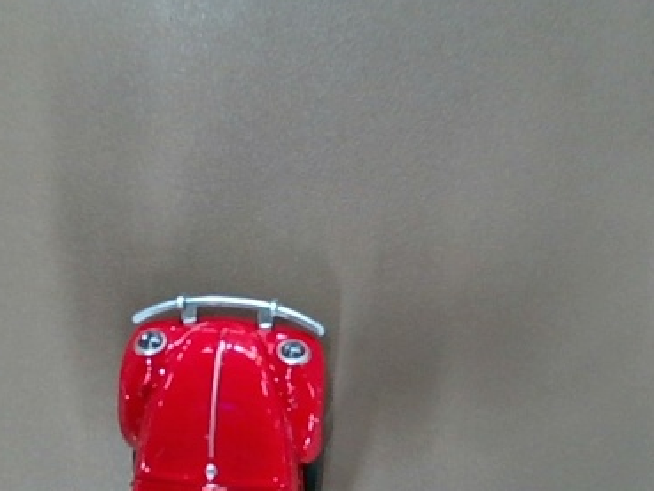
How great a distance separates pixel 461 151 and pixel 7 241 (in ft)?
0.347

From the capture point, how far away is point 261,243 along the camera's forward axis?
15.7cm

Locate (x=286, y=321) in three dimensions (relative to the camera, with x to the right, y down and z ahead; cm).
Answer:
(-1.0, 1.8, 15.7)

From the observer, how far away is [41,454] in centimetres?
16.0

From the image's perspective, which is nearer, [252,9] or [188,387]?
[188,387]

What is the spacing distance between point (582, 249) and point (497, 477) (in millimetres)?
57

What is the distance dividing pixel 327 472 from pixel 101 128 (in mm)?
96

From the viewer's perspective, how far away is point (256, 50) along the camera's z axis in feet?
0.501

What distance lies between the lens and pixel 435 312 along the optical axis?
0.523ft

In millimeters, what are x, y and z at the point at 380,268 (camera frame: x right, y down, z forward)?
(12, 5, 158)

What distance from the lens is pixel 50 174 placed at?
6.06 inches

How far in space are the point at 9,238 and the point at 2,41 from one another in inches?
1.74

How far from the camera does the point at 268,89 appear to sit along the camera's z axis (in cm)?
15.4

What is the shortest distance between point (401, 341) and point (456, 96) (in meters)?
0.055

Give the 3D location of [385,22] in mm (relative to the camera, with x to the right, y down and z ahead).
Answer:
(12, -48, 153)

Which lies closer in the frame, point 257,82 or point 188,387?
point 188,387

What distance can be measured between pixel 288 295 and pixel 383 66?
54mm

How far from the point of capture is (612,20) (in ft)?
0.506

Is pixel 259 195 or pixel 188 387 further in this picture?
pixel 259 195

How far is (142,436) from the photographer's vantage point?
0.130 meters

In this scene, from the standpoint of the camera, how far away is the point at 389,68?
154mm
